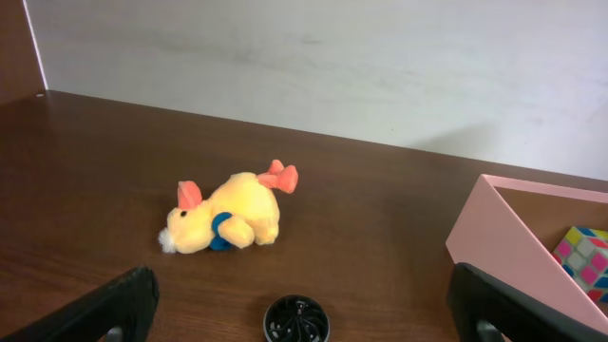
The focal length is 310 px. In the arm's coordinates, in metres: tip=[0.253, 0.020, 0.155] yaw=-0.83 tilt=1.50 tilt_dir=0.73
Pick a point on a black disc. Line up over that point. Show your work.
Black disc: pixel (296, 322)
Going straight down, the gripper lands: below the image
Error right in the image ≈ 0.015 m
Error up in the image ≈ 0.081 m
Image right, in the arm's axes = (cos(yaw), sin(yaw)) = (cos(-0.83), sin(-0.83)) = (0.675, -0.738)
Image up, in the arm's axes = (-sin(yaw), cos(yaw)) = (0.738, 0.675)
Move = error right × image right + error up × image up = 0.015 × (0.675, -0.738) + 0.081 × (0.738, 0.675) = (0.070, 0.044) m
Goal = tip + move = (0.253, 0.020) + (0.070, 0.044) = (0.323, 0.064) m
Length of the move = √(0.070² + 0.044²) = 0.083 m
Lined up before the move (within 0.02 m)? 0.083 ≥ 0.02, so no
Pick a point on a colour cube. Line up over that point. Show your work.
Colour cube: pixel (581, 251)
Going straight down, the gripper lands: below the image
Error right in the image ≈ 0.321 m
Error up in the image ≈ 0.177 m
Image right, in the arm's axes = (cos(yaw), sin(yaw)) = (cos(-0.83), sin(-0.83)) = (0.675, -0.738)
Image up, in the arm's axes = (-sin(yaw), cos(yaw)) = (0.738, 0.675)
Move = error right × image right + error up × image up = 0.321 × (0.675, -0.738) + 0.177 × (0.738, 0.675) = (0.347, -0.117) m
Goal = tip + move = (0.253, 0.020) + (0.347, -0.117) = (0.600, -0.097) m
Length of the move = √(0.347² + (-0.117)²) = 0.366 m
Lined up before the move (within 0.02 m)? 0.366 ≥ 0.02, so no
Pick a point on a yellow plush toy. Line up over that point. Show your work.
Yellow plush toy: pixel (220, 222)
Going straight down, the gripper lands: below the image
Error right in the image ≈ -0.064 m
Error up in the image ≈ 0.170 m
Image right, in the arm's axes = (cos(yaw), sin(yaw)) = (cos(-0.83), sin(-0.83)) = (0.675, -0.738)
Image up, in the arm's axes = (-sin(yaw), cos(yaw)) = (0.738, 0.675)
Move = error right × image right + error up × image up = -0.064 × (0.675, -0.738) + 0.170 × (0.738, 0.675) = (0.082, 0.162) m
Goal = tip + move = (0.253, 0.020) + (0.082, 0.162) = (0.335, 0.182) m
Length of the move = √(0.082² + 0.162²) = 0.182 m
Lined up before the move (within 0.02 m)? 0.182 ≥ 0.02, so no
